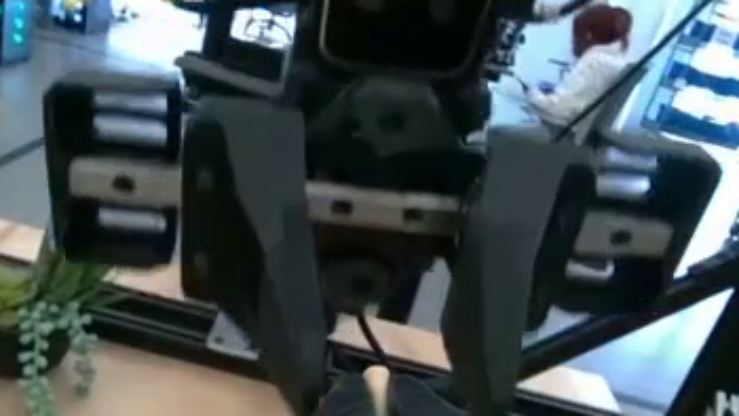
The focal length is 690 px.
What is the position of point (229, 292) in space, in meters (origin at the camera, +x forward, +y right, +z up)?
(0.180, -0.038, -0.023)

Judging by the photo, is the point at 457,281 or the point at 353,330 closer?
the point at 457,281

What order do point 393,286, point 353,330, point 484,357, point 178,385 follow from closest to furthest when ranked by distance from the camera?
point 484,357 → point 393,286 → point 178,385 → point 353,330

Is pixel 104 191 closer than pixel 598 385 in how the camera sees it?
Yes

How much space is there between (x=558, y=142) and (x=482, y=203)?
2.7 centimetres

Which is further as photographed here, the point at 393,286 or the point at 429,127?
the point at 393,286

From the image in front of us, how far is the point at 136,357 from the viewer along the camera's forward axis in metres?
0.585

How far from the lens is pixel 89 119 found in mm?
181

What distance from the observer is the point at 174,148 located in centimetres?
18.8

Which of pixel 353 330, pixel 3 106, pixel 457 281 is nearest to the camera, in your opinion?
pixel 457 281

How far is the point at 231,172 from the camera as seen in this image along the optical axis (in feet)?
0.531

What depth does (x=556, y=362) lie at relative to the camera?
59.7cm

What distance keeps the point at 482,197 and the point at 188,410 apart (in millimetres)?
439

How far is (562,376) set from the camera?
77.0cm

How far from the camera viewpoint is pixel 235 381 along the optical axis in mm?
593

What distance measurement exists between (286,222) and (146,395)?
443 mm

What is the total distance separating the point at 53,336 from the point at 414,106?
0.416 m

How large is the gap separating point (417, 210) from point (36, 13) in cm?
554.0

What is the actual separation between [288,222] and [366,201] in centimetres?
4.0

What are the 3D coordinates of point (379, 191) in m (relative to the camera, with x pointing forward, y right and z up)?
(0.194, 0.002, 0.004)

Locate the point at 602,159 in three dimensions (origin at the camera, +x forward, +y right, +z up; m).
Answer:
(0.196, 0.063, 0.013)

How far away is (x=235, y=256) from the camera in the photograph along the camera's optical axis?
177 millimetres

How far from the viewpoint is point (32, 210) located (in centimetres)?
266.7
